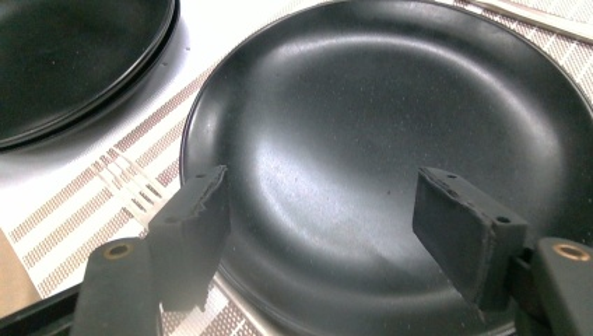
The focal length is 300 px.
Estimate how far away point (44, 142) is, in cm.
18.4
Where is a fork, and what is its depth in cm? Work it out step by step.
Location: (139, 191)
Opposite edges: (119, 197), (143, 173)
Size in the image = sqrt((143 - 119)^2 + (197 - 173)^2) = 34 px
Actual size ≈ 2.1 cm
Depth = focal length * actual size / size in the image = 300 * 2.1 / 34 = 18.5 cm
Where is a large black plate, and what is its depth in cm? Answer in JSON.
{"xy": [371, 90], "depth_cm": 19.3}
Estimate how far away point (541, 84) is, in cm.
16.5
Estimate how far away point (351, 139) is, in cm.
17.9
